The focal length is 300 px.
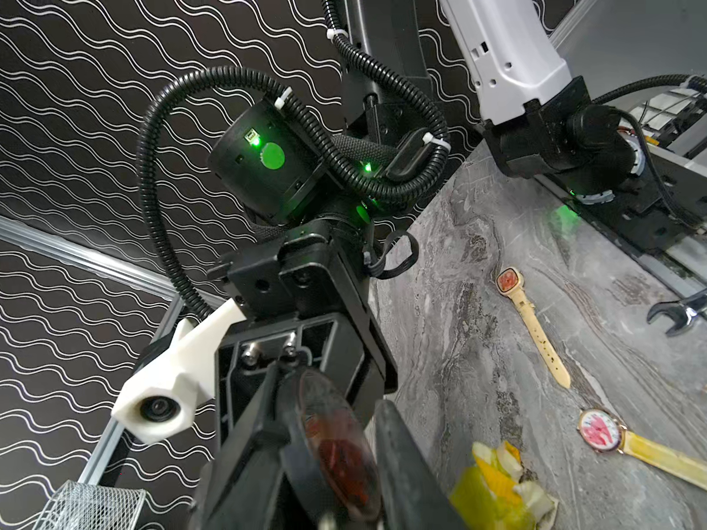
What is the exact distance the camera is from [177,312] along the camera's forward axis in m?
0.781

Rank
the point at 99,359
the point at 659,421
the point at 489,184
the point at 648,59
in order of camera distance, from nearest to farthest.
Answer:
the point at 659,421, the point at 648,59, the point at 489,184, the point at 99,359

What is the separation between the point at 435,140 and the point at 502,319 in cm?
29.6

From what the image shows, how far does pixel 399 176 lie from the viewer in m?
0.178

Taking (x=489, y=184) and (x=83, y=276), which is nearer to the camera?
(x=489, y=184)

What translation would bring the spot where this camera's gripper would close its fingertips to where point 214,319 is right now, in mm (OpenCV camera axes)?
(-69, -20, 55)

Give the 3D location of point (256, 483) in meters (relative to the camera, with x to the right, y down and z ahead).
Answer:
(-0.021, 0.043, 0.064)

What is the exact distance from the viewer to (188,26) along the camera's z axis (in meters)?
0.459

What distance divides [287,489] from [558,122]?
12.56 inches

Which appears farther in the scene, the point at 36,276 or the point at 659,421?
the point at 36,276

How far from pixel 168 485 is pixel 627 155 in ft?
2.826

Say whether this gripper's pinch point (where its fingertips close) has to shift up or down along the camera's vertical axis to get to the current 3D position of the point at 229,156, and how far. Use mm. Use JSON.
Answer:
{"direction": "up", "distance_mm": 104}

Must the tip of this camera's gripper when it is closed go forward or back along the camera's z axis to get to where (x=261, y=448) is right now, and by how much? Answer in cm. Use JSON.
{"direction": "back", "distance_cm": 2.7}

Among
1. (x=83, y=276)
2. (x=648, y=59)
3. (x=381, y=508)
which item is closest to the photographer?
(x=381, y=508)

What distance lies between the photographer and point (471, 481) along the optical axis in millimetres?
330

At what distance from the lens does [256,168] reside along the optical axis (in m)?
0.165

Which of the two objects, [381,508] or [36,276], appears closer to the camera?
[381,508]

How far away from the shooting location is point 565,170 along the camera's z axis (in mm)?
312

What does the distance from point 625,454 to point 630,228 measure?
0.194 m

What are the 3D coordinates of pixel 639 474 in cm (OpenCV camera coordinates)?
(22.5, 15.4, 25.1)

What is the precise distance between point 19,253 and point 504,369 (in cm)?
100.3

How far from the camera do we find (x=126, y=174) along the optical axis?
60.9 cm

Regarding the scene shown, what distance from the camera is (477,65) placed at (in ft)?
0.911

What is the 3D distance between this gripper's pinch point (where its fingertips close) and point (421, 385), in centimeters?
41.5

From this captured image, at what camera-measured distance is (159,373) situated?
148 millimetres

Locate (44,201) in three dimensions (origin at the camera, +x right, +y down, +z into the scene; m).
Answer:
(-0.696, -0.134, 0.632)

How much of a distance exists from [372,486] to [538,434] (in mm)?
325
